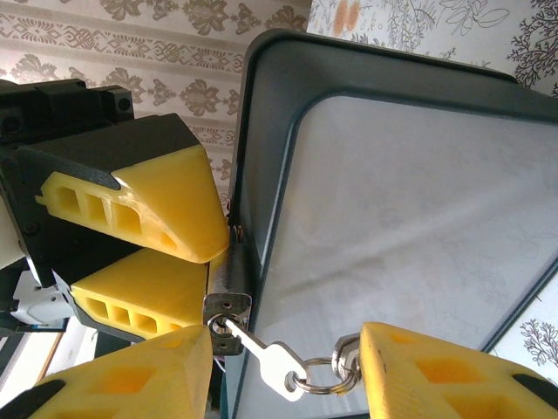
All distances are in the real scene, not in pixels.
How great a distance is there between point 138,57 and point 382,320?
1.984 feet

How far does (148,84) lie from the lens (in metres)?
0.600

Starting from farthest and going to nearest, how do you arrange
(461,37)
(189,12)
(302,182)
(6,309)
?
(189,12) → (6,309) → (461,37) → (302,182)

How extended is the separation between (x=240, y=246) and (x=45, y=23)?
619mm

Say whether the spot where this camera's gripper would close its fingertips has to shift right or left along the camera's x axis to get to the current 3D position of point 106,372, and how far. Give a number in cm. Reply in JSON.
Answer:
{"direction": "left", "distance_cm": 3.6}

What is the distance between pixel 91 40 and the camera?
552 mm

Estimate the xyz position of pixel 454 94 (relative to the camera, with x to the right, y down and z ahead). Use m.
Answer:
(0.049, -0.032, 0.095)

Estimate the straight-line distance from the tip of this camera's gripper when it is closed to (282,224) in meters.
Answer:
0.032

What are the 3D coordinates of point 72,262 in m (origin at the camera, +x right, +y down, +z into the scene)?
(-0.093, 0.024, 0.151)

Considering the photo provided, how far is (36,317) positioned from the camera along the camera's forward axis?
0.390 m

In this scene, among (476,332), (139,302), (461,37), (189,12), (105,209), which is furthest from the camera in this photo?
(189,12)

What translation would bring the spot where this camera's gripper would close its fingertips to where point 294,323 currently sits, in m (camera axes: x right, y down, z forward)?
(0.004, 0.007, 0.033)

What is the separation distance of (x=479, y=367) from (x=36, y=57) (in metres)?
0.711

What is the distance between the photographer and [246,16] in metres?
0.571

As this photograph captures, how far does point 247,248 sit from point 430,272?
69 millimetres

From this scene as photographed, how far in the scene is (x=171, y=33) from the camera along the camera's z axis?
566 mm

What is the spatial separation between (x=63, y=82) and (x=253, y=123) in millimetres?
83

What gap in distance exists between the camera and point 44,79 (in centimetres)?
56.8

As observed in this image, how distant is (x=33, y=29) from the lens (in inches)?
20.90

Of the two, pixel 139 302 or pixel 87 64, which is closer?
pixel 139 302

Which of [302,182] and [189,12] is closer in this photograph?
[302,182]

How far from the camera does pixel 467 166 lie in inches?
3.97

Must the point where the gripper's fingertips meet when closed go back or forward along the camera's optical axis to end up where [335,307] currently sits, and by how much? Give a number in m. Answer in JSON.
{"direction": "forward", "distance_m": 0.032}

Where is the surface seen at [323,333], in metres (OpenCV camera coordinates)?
(0.016, 0.048, 0.133)

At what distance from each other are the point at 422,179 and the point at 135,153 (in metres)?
0.092

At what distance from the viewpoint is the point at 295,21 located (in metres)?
0.587

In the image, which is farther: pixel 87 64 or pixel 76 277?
pixel 87 64
